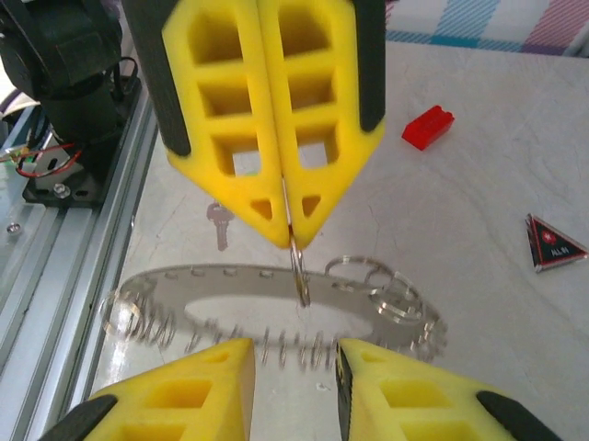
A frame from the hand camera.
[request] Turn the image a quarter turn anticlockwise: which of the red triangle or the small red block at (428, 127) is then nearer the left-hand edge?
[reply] the small red block
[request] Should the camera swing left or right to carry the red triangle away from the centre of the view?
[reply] left
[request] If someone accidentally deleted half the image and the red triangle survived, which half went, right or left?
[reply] left
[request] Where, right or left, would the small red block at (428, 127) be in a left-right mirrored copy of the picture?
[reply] left
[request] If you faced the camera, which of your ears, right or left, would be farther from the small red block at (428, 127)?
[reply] right
